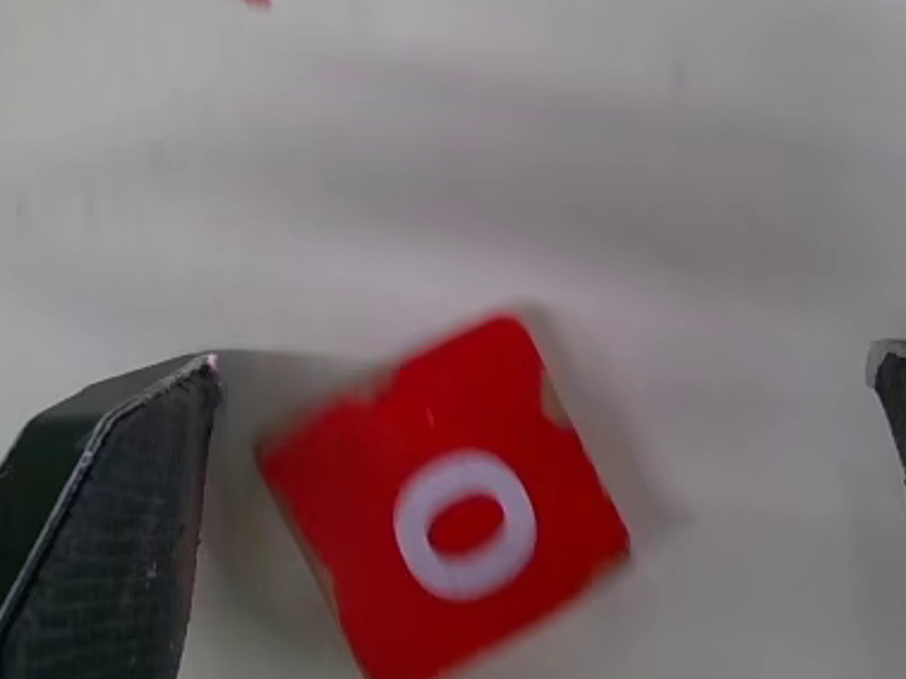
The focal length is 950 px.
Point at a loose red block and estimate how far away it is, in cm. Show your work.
Pixel: (444, 533)
Edge pixels: (322, 570), (580, 439)
Size in pixels = √((580 − 322)² + (570 − 439)²) = 289 px
Actual size ≈ 3.0 cm
Distance from the camera = focal length × actual size ÷ size in pixels = 950 × 3.0 ÷ 289 = 9.9 cm
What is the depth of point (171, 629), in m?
0.081
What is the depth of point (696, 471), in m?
0.104
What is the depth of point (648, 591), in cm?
10.1
